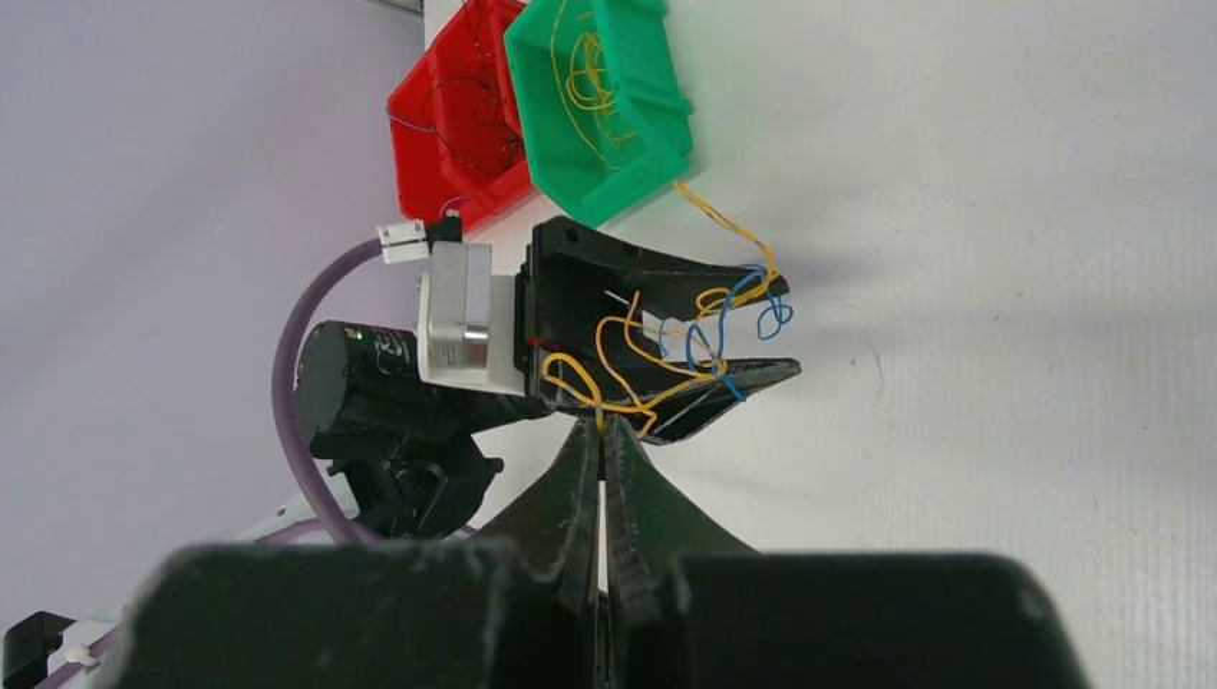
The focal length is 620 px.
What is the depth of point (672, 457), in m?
0.516
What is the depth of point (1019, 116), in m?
0.320
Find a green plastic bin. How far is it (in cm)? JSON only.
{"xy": [645, 164], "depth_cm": 46.5}
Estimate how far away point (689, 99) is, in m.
0.486
